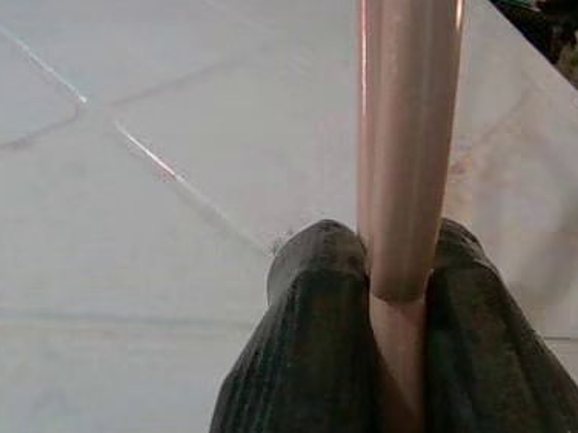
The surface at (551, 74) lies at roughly 0.37 metres from the camera.
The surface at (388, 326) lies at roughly 0.07 metres from the camera.
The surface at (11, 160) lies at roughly 0.21 metres from the camera.
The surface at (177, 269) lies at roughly 0.18 metres from the camera.
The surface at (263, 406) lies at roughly 0.06 metres from the camera.
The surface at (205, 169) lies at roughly 0.23 metres from the camera.
